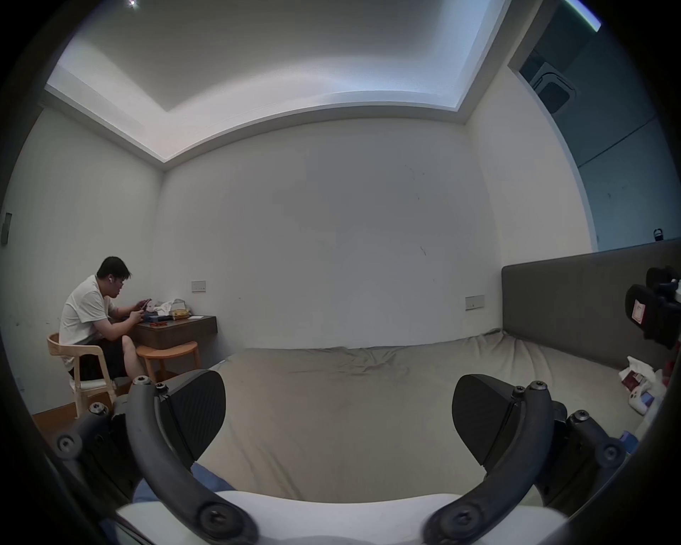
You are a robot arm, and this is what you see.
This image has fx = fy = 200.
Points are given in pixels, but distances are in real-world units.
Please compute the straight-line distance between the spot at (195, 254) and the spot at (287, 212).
~0.92 m
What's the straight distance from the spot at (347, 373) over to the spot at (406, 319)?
~0.58 m
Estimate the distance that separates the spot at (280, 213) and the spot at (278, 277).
~0.48 m
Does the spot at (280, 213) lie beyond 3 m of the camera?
no
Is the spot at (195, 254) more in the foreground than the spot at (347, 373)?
no
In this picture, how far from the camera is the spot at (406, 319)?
~1.31 m
